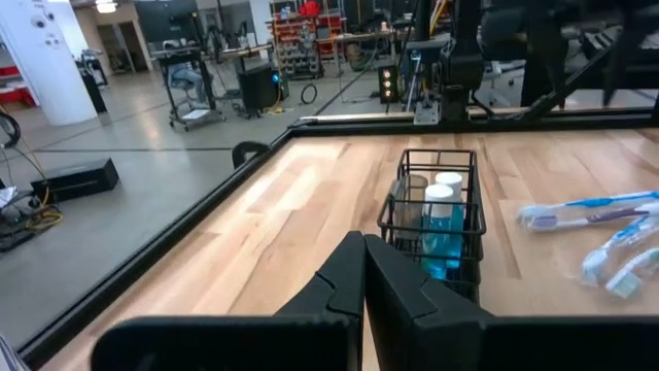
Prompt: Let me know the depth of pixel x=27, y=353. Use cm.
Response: Its depth is about 29.9 cm.

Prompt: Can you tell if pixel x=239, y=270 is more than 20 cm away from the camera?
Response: yes

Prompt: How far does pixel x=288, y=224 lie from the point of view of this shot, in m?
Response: That's 0.478 m.

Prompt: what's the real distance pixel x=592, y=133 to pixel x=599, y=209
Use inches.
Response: approx 12.7 in

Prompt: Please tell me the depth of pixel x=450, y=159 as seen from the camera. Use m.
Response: Its depth is about 0.591 m.

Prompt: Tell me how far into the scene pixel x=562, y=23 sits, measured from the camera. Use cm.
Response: Maybe 31.7 cm.

